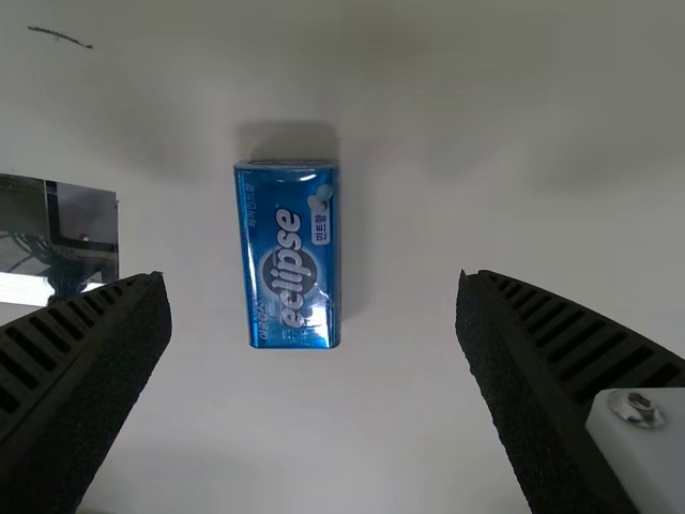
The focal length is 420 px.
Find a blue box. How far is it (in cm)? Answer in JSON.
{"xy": [289, 197], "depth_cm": 15.3}
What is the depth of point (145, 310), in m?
0.102
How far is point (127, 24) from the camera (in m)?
0.156
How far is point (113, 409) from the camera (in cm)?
8.5
